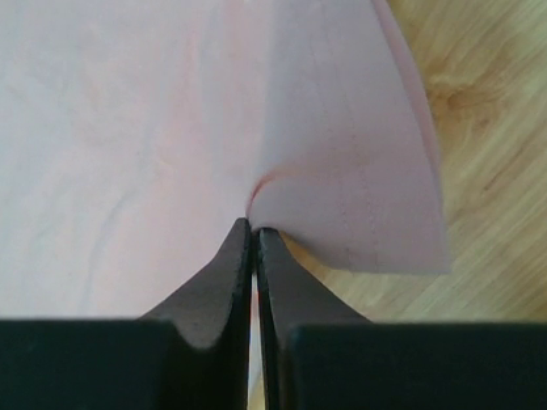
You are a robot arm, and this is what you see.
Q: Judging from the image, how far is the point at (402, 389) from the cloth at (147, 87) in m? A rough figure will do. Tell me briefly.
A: It comes to 0.34 m.
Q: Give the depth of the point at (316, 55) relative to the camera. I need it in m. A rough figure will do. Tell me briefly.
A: 0.28 m.
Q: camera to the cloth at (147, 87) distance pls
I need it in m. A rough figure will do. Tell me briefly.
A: Approximately 0.34 m.
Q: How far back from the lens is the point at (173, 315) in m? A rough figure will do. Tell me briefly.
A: Its depth is about 0.08 m.
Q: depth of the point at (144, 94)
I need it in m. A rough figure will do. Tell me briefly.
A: 0.35 m, roughly.
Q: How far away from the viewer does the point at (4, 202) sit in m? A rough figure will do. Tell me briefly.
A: Roughly 0.43 m from the viewpoint.
